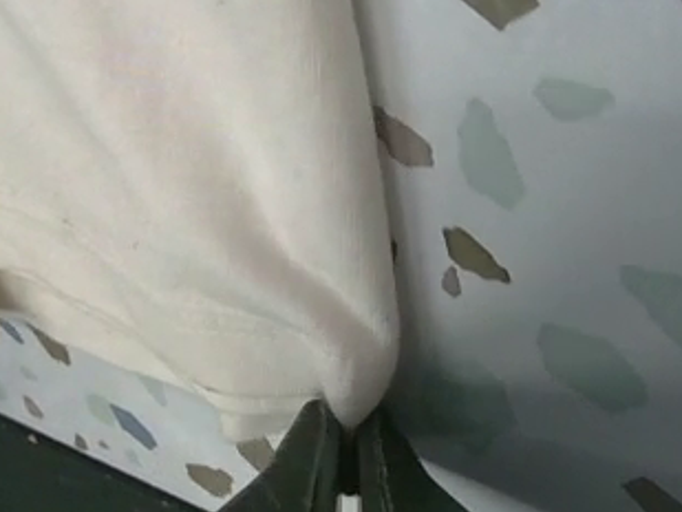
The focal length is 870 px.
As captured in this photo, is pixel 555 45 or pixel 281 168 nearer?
pixel 555 45

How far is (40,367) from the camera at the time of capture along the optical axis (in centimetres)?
23.8

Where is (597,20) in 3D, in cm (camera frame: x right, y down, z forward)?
(2.5, -2.3, 8.5)

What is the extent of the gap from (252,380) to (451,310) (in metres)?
0.043

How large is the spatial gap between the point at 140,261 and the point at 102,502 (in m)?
0.144

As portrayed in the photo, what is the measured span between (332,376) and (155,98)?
0.156 feet

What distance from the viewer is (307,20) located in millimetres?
101

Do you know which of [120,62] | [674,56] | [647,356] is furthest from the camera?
[120,62]

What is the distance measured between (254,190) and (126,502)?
0.162 meters

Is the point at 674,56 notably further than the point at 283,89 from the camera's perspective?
No

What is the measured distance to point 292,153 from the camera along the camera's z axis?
11.3 cm

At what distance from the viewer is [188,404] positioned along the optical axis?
0.192 meters

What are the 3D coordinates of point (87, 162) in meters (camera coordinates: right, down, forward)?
(-0.043, -0.016, 0.151)

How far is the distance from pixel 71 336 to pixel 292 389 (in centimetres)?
7.4

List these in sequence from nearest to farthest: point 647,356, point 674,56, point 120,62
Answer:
1. point 674,56
2. point 647,356
3. point 120,62

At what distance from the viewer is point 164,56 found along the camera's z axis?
0.121 meters

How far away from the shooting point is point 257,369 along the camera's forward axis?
146mm

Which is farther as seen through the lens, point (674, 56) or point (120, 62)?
point (120, 62)

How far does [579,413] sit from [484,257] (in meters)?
0.026

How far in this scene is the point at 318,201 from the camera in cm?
11.4

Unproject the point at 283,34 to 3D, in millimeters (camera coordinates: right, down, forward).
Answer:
(-7, -26, 103)

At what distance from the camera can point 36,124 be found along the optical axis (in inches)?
6.17

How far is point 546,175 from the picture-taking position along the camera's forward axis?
9.8 centimetres
